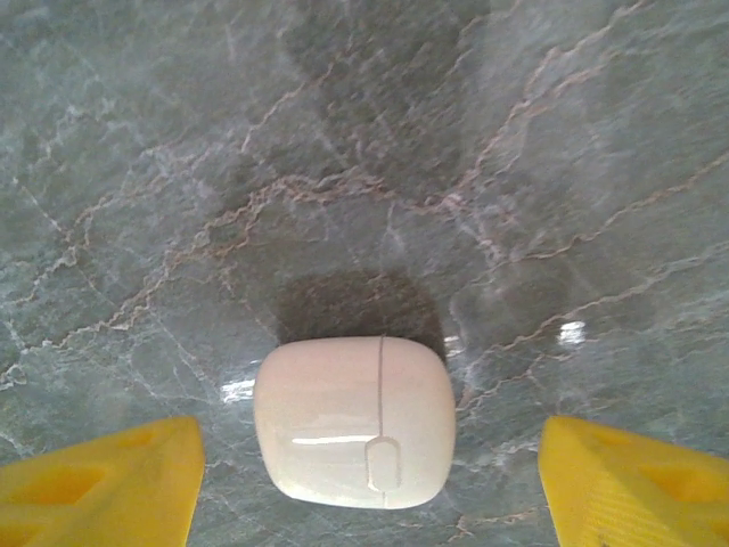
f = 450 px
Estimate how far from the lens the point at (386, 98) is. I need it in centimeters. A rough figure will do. 8 centimeters from the camera.
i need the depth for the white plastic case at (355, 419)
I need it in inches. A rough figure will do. The white plastic case at (355, 419) sits about 4 inches away.
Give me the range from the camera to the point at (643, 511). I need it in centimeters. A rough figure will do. 6 centimeters.
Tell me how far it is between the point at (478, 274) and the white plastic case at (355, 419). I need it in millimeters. I'd say 41 millimeters.
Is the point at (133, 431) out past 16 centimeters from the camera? No
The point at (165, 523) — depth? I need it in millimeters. The camera is 78 millimeters from the point at (165, 523).
